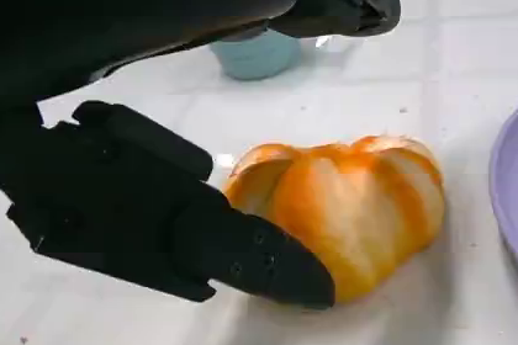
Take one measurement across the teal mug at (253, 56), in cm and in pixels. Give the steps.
Physical size: about 6.9 cm
Endpoints: (220, 63), (302, 48)
Size in pixels = sqrt((302 - 220)^2 + (63 - 48)^2) = 83 px
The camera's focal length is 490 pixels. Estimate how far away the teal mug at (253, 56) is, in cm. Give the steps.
Distance from the camera = focal length * physical size / size in pixels = 490 * 6.9 / 83 = 40.7 cm
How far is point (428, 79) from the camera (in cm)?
33.4
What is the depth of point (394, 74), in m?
0.349
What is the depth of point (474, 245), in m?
0.214
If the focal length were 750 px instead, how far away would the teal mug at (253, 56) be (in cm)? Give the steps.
Distance from the camera = focal length * physical size / size in pixels = 750 * 6.9 / 83 = 62.3 cm
